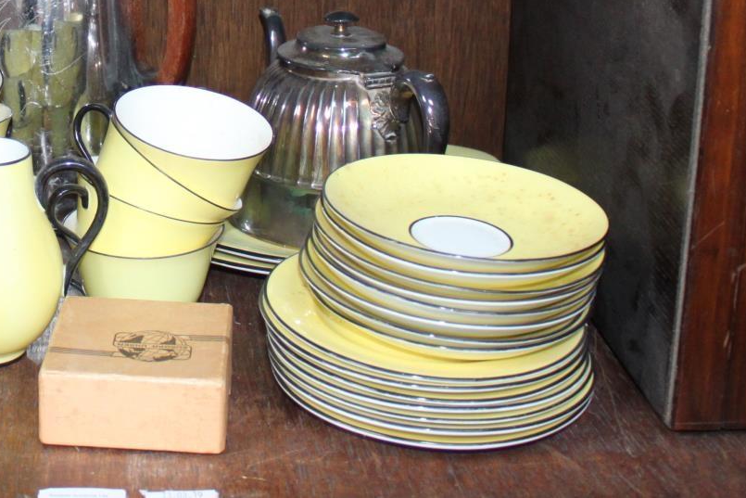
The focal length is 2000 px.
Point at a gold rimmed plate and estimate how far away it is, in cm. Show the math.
Position in the image: (385, 352)
Edge pixels: (266, 311), (550, 372)
Size in the image = √((550 − 266)² + (372 − 311)²) = 290 px
Physical size ≈ 14.4 cm
Depth = focal length × physical size ÷ size in the image = 2000 × 14.4 ÷ 290 = 99.3 cm
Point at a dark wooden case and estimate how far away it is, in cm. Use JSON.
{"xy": [676, 106], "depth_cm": 97.4}
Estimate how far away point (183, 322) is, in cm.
101.1
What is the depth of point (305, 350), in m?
0.998
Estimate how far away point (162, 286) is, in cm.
108.5
